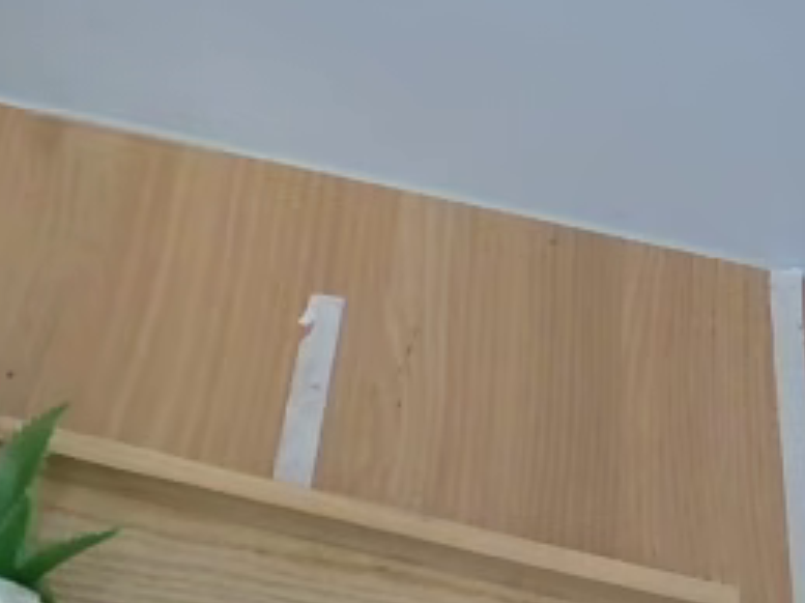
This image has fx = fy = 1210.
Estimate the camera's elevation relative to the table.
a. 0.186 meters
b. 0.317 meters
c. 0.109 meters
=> b
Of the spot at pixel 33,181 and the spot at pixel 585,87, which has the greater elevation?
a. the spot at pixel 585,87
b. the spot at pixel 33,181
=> a
